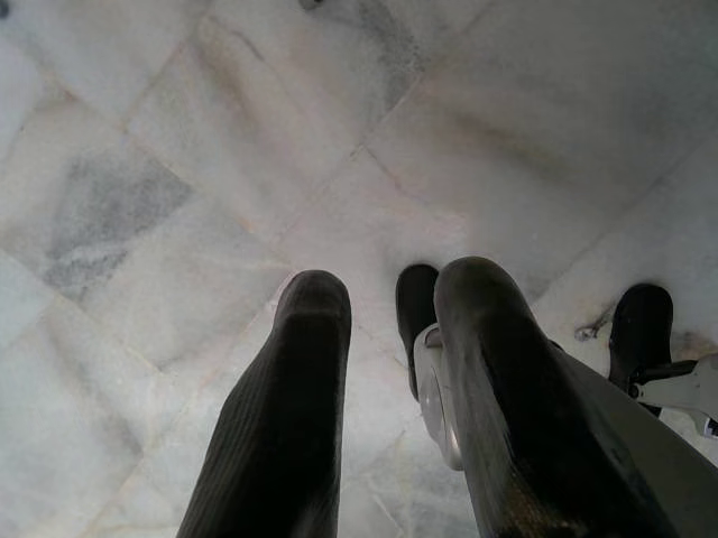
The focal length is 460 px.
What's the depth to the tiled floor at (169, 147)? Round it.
approx. 65 centimeters
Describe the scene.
The camera looks down at a pale, marble-like tiled floor with grey and brownish veining. Two dark gripper fingers reach up from the bottom of the view. Behind and to the right of them are two black, rounded foot-like shapes with light grey parts attached.
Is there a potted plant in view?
No, there is no potted plant in view.
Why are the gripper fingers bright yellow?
The gripper fingers are not yellow; they are dark, nearly black.
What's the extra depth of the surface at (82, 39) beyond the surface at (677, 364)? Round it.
approx. 14 centimeters
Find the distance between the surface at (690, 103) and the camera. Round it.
approx. 60 centimeters
